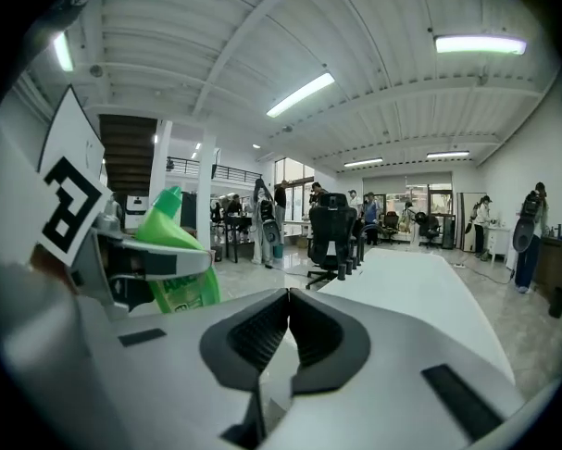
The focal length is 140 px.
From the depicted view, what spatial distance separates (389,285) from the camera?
0.593 m

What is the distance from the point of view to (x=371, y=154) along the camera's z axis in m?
3.247

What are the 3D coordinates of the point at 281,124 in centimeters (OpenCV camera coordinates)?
(0.5, -221.8, 267.4)

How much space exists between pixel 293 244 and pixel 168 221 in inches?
165.68

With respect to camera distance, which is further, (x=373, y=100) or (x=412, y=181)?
(x=412, y=181)

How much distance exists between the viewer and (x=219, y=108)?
2.083 meters

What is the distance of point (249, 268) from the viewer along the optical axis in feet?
7.851

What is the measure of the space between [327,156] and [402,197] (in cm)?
300.0

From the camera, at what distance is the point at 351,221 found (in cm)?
139.9

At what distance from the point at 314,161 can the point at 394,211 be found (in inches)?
133.62

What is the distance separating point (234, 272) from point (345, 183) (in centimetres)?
474.7

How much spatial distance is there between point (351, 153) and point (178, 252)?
4707 mm

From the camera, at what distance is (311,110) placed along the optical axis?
2.150 meters

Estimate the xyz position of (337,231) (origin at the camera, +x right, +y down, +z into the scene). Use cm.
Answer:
(61.3, 6.8, 145.0)

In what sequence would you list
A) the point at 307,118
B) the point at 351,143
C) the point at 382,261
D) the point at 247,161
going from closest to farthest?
the point at 382,261, the point at 307,118, the point at 351,143, the point at 247,161

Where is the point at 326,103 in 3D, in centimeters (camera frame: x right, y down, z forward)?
(78.6, -215.0, 190.4)

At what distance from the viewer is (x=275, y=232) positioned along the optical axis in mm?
2619

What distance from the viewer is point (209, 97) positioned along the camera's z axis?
1755 mm

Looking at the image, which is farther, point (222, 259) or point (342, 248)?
point (222, 259)

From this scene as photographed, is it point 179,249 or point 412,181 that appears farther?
point 412,181

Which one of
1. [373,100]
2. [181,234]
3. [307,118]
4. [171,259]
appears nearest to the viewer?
[171,259]

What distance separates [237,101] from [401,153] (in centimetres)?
443.8

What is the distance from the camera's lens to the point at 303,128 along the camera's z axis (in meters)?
2.532
